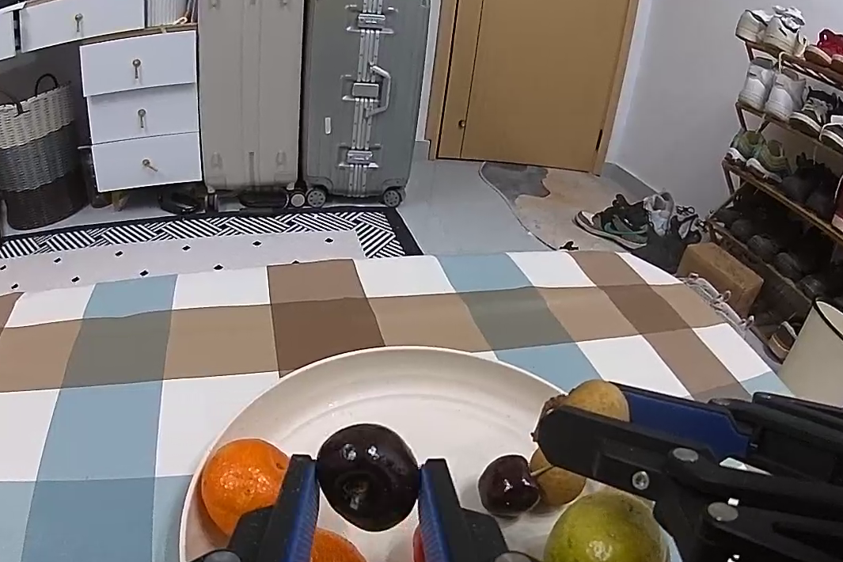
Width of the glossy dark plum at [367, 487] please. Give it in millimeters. 26 millimeters
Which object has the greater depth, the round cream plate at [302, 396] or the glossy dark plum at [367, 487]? the round cream plate
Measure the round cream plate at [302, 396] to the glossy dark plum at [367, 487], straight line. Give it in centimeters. 15.0 centimeters
